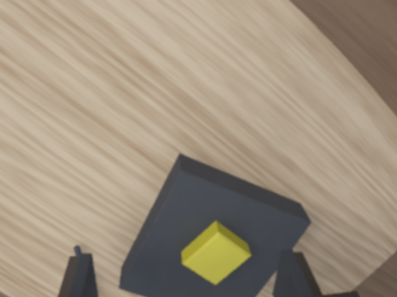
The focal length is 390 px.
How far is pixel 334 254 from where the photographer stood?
9.10 inches

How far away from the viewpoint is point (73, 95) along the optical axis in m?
0.178

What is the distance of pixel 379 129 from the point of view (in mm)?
199

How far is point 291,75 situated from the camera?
0.183 meters

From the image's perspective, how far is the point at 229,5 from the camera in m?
0.168
